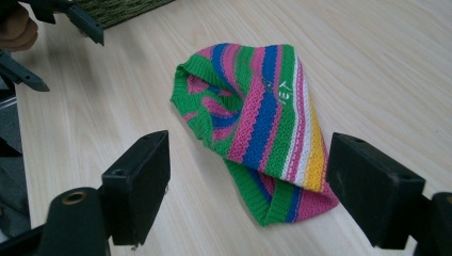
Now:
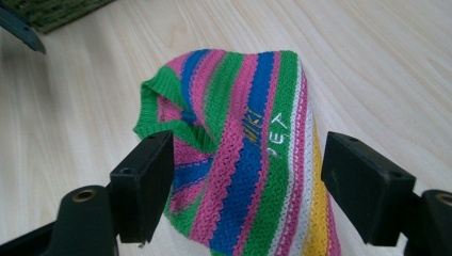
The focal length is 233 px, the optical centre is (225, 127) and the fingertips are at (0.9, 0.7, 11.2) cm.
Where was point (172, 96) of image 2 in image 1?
[202, 74]
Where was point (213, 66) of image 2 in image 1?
[234, 53]
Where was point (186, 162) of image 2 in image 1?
[218, 113]
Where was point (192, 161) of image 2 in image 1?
[222, 114]
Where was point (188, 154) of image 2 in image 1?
[219, 109]
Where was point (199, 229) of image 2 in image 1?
[236, 148]
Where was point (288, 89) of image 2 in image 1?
[289, 67]
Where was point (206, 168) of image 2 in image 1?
[232, 119]
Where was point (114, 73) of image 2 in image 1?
[148, 64]
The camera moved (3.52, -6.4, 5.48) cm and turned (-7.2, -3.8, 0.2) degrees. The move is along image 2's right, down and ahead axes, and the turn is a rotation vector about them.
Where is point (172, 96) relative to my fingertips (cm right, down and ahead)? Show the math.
In image 1: (202, 74)
Lens distortion: small
Corrected for the turn = (202, 74) rotated by (7.2, 3.8, -0.2) degrees = (217, 42)
Shift in y = 42 − 96 = -54 px
Pixels from centre = 42 − 127 = -85 px
Depth = (focal length × move down − pixels from centre × move ahead) ÷ shift = (233 × (-6.4) − (-85) × 5.48) ÷ (-54) = (-1491.2 − (-465.8)) ÷ (-54) = -1025.4 ÷ (-54) = 19.0 cm
Right of the camera = (x − centre x) × depth ÷ focal length = (172 − 225) × 19.0 ÷ 233 = -4.3 cm
Down from the camera = (y − centre y) × depth ÷ focal length = (96 − 127) × 19.0 ÷ 233 = -2.5 cm
From the fingertips = (right, down, depth) − fingertips = (-4.3, -2.5, 19.0) − (0.9, 0.7, 11.2) = (-5.2, -3.2, 7.8) cm
Between the fingers? no
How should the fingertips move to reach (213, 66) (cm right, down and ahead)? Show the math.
In image 1: (234, 53)
Lens distortion: small
Corrected for the turn = (234, 53) rotated by (7.2, 3.8, -0.2) degrees = (250, 19)
Shift in y = 19 − 66 = -47 px
Pixels from centre = 19 − 127 = -108 px
Depth = (focal length × move down − pixels from centre × move ahead) ÷ shift = (233 × (-6.4) − (-108) × 5.48) ÷ (-47) = (-1491.2 − (-591.84)) ÷ (-47) = -899.36 ÷ (-47) = 19.1 cm
Right of the camera = (x − centre x) × depth ÷ focal length = (213 − 225) × 19.1 ÷ 233 = -1.0 cm
Down from the camera = (y − centre y) × depth ÷ focal length = (66 − 127) × 19.1 ÷ 233 = -5.0 cm
From the fingertips = (right, down, depth) − fingertips = (-1.0, -5.0, 19.1) − (0.9, 0.7, 11.2) = (-1.9, -5.7, 7.9) cm
Between the fingers? no
